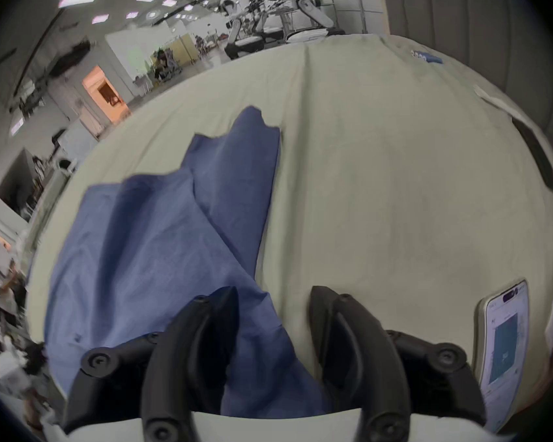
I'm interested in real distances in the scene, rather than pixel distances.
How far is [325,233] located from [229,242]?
0.07 m

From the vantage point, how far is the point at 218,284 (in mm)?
155

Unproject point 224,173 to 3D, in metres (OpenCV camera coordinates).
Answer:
(-0.045, -0.041, 0.151)

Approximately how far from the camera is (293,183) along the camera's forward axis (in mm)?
149

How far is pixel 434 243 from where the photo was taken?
0.10m

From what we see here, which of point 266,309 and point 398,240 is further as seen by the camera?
point 266,309

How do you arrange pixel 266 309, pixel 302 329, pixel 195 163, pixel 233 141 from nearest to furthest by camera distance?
pixel 302 329
pixel 266 309
pixel 233 141
pixel 195 163

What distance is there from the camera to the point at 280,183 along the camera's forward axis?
15.2 cm

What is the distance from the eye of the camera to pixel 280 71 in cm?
31.0

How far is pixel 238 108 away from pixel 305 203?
21.1cm

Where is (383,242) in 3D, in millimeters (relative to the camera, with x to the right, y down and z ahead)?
(71, 15, 110)

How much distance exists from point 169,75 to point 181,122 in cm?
698.6

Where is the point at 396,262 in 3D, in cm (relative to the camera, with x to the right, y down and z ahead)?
(7.6, 2.7, 10.1)

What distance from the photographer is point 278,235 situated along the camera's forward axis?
13.1 centimetres

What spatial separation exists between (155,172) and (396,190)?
287mm

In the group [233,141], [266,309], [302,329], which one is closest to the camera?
[302,329]

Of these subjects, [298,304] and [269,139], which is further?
[269,139]

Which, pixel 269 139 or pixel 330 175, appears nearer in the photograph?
pixel 330 175

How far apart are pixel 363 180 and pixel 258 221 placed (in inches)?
3.52

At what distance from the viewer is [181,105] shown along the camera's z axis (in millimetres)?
366

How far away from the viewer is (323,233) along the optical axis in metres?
0.12

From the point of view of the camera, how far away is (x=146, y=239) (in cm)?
20.7

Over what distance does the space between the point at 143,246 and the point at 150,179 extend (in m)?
0.09
